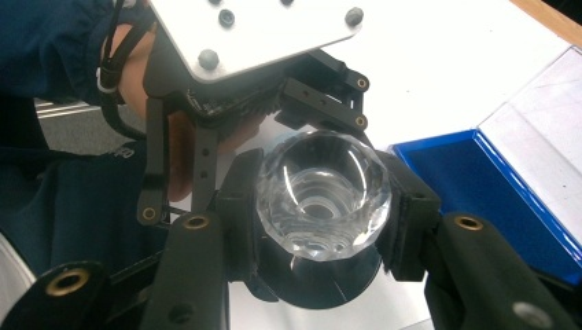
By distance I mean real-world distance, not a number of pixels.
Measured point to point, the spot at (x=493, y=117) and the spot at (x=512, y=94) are 5.2 cm apart.
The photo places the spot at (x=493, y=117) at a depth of 29.4 cm.
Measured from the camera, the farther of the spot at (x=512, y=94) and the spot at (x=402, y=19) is the spot at (x=402, y=19).
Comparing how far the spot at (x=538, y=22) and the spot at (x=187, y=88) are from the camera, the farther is the spot at (x=538, y=22).
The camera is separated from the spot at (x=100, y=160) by 29.0 cm.
